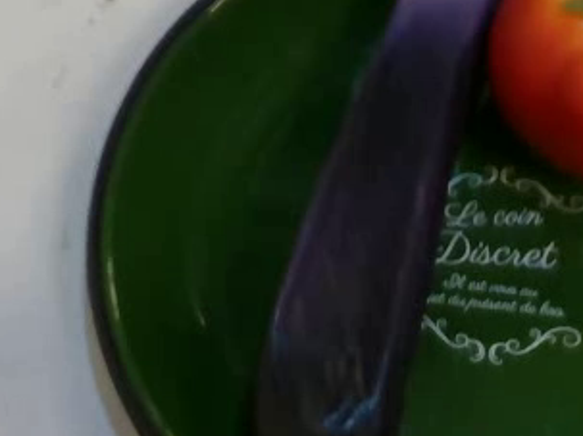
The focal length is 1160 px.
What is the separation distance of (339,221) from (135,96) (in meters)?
0.076

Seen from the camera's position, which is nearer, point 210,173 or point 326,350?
point 326,350

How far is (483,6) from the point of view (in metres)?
0.342

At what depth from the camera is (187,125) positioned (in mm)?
356

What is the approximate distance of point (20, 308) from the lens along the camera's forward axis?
35.0 centimetres

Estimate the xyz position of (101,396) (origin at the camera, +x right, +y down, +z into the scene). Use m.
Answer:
(-0.055, 0.052, 0.337)

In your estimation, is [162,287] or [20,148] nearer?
[162,287]

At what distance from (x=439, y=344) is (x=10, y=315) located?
5.05 inches

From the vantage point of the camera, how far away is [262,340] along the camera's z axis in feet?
1.111

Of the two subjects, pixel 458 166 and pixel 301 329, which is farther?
pixel 458 166

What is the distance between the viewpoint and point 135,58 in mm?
388

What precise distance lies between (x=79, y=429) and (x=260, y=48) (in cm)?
13.1

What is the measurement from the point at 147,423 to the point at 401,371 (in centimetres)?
6.8

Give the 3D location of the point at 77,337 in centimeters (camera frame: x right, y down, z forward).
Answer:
(-6.4, 3.6, 34.5)

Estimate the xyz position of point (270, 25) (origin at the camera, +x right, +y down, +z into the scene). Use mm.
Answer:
(-7, -61, 370)

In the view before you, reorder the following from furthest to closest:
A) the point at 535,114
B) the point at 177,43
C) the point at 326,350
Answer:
the point at 177,43, the point at 535,114, the point at 326,350

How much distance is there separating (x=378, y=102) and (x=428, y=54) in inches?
0.82

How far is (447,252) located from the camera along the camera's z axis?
0.353m

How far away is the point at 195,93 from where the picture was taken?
358 millimetres

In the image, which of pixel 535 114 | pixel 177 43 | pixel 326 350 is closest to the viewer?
pixel 326 350

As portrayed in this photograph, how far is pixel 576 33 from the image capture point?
0.316 metres

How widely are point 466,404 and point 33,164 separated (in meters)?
0.155

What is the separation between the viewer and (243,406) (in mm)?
323
